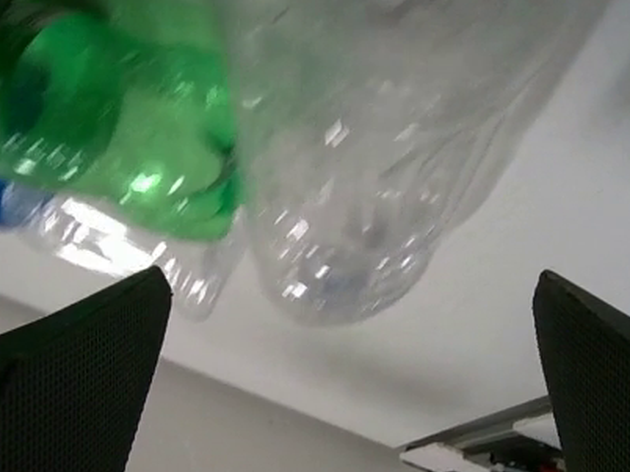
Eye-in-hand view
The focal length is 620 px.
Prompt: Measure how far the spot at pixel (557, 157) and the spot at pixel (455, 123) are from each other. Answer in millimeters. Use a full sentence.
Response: The distance separating the spot at pixel (557, 157) and the spot at pixel (455, 123) is roughly 34 millimeters.

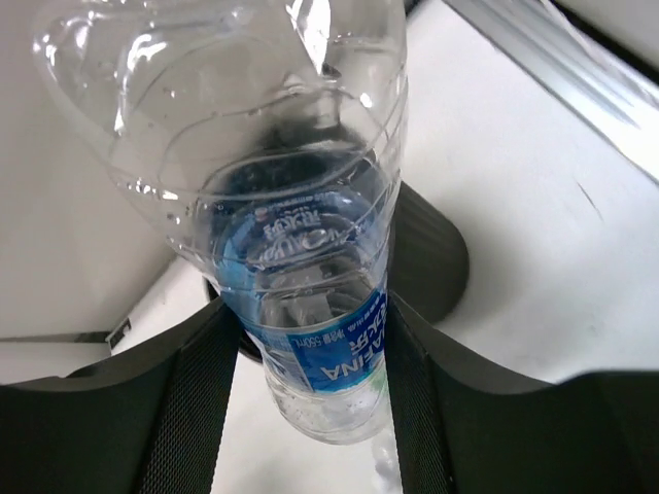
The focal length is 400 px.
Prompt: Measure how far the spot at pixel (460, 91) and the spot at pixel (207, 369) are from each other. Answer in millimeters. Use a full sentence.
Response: The distance separating the spot at pixel (460, 91) and the spot at pixel (207, 369) is roughly 586 millimeters.

